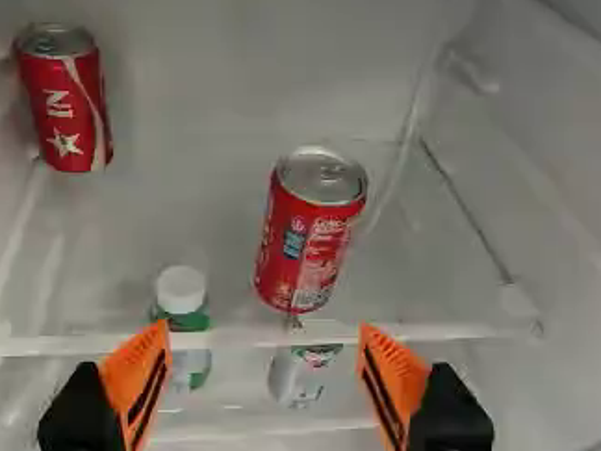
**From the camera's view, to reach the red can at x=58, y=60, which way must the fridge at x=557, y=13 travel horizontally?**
Left.

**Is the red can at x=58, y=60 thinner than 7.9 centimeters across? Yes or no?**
Yes.

